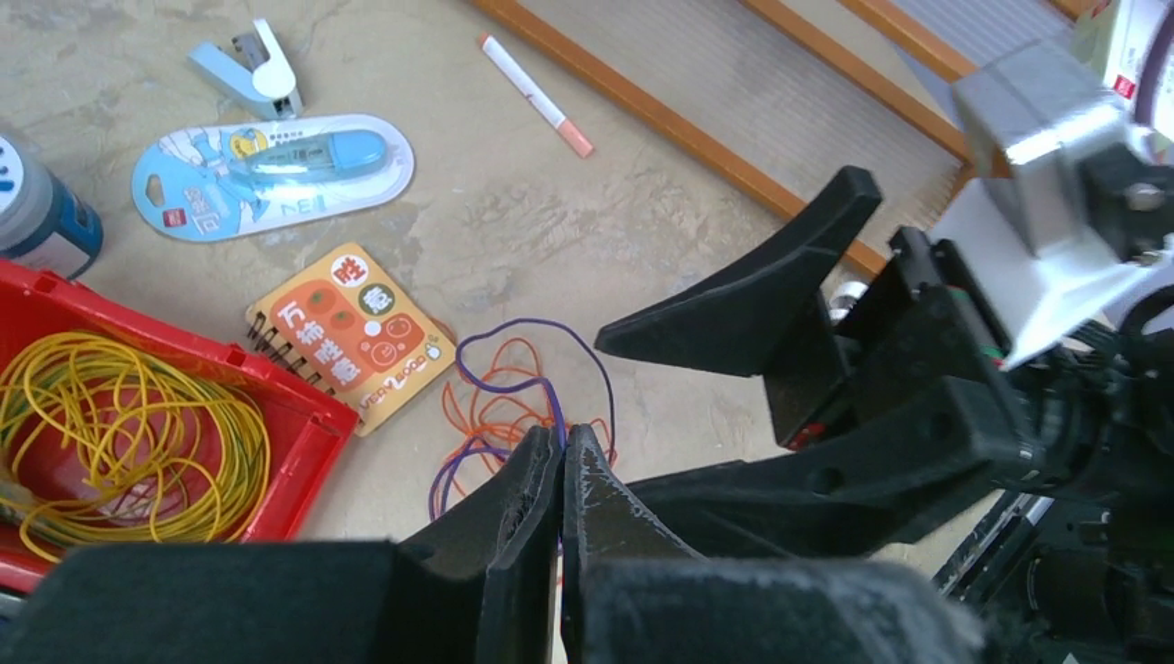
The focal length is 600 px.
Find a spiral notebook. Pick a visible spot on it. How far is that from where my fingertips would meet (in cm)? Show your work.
Where the fingertips would meet: at (564, 438), depth ≈ 14.8 cm
Spiral notebook: at (344, 331), depth ≈ 36.5 cm
Forward = object depth - fingertip depth = 36.5 - 14.8 = 21.7 cm
Right of the fingertips ≈ -14.7 cm
Down from the fingertips ≈ -2.9 cm
Total distance = √(forward² + right² + down²) = √(21.7² + (-14.7)² + (-2.9)²) = 26.4 cm
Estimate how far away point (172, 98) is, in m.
0.386
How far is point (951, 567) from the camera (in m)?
0.439
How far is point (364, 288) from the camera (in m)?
0.377
